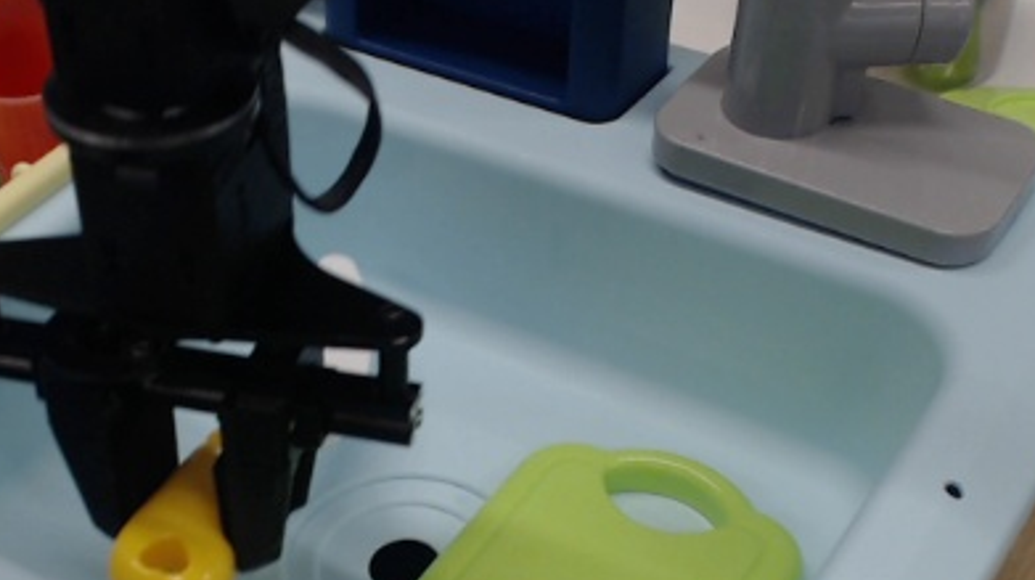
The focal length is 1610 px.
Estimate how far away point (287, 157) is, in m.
0.340
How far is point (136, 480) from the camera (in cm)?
36.4
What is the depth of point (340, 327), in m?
0.319
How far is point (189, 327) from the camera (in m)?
0.319
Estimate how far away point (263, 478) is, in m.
0.338
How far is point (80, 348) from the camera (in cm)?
33.8
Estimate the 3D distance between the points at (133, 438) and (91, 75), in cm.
9.3
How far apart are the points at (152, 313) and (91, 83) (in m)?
0.049
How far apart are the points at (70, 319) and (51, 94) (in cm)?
5.7
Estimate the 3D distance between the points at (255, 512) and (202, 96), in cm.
9.5
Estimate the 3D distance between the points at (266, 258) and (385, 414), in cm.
4.2
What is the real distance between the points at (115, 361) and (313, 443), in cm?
4.8
